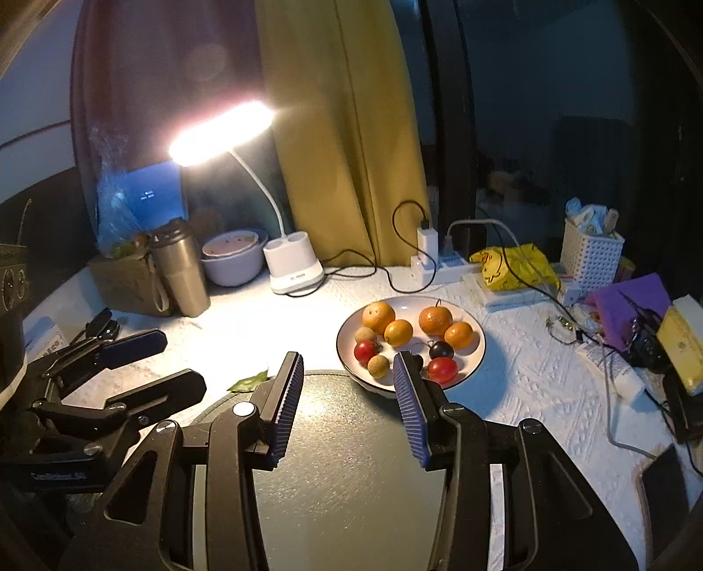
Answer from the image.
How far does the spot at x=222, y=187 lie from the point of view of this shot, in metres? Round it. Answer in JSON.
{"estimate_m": 0.53}
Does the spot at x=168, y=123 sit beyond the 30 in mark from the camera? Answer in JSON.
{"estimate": false}
